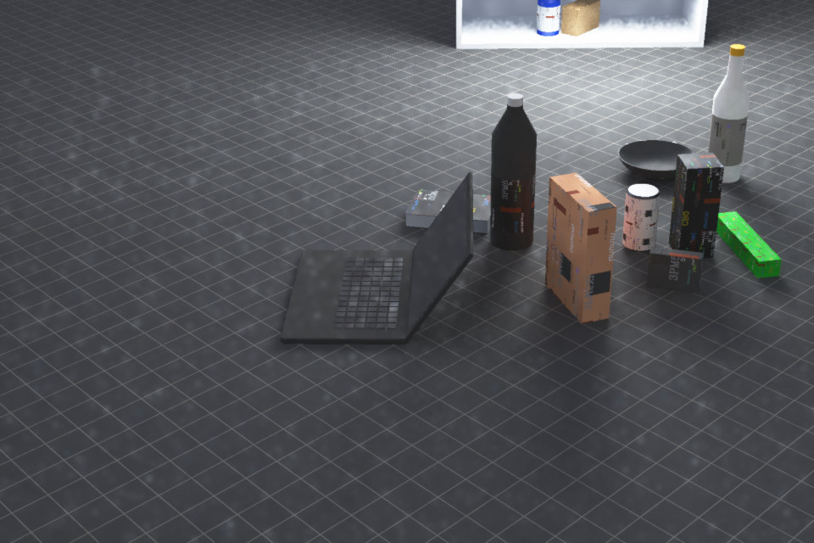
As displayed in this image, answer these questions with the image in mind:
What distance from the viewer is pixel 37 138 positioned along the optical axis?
9.725ft

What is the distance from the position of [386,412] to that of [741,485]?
558 millimetres

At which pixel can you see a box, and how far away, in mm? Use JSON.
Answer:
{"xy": [748, 245], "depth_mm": 2321}

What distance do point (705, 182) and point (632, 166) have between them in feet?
1.27

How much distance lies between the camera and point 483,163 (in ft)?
9.12

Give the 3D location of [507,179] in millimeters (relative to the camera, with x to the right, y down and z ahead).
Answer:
(195, -179, 2327)

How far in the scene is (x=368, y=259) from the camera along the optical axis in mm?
2354

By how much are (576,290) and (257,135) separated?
3.660 ft

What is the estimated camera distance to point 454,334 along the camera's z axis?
212.7 centimetres

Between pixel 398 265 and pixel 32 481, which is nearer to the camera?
pixel 32 481

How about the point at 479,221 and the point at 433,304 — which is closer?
the point at 433,304

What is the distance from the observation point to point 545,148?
285.2cm

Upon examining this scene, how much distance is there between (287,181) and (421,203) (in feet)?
1.18

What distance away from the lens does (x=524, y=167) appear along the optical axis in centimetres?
231.7

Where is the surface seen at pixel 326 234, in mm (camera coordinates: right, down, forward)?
(-168, -76, 2478)

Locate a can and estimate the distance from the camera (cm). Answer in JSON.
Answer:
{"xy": [641, 217], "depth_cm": 234.5}

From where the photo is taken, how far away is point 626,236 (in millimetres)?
2385

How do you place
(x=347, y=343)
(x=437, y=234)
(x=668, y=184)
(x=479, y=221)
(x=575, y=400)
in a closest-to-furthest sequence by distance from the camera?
1. (x=575, y=400)
2. (x=347, y=343)
3. (x=437, y=234)
4. (x=479, y=221)
5. (x=668, y=184)

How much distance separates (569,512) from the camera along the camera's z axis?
1704mm
